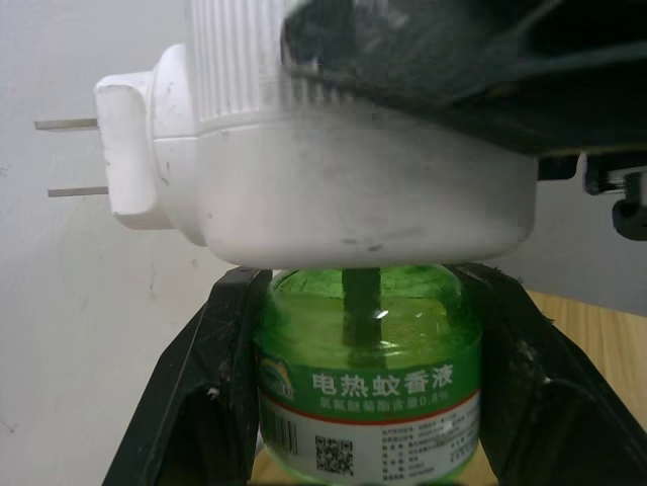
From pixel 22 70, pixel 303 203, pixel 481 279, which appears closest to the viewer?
pixel 303 203

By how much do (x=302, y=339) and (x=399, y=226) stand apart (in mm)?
25

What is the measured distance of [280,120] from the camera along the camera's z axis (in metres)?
0.049

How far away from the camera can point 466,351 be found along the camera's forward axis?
62mm

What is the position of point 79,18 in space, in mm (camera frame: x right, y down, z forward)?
(-89, -80, 148)

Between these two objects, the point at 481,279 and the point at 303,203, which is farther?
the point at 481,279

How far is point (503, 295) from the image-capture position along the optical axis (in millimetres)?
70

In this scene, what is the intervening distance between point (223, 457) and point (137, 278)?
145mm

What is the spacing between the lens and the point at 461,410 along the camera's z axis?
0.063 metres

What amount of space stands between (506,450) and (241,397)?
0.141 feet

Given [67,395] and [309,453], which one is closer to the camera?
[309,453]

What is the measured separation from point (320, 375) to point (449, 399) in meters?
0.020

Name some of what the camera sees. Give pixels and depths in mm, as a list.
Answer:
- small green bottle (369, 384): 58 mm

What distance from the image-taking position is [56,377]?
6.38 inches

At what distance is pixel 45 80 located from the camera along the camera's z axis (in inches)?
5.60

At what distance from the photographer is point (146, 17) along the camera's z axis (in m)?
0.169

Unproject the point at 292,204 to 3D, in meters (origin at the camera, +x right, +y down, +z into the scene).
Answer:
(-0.003, -0.004, 0.050)

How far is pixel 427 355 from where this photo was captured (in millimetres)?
59
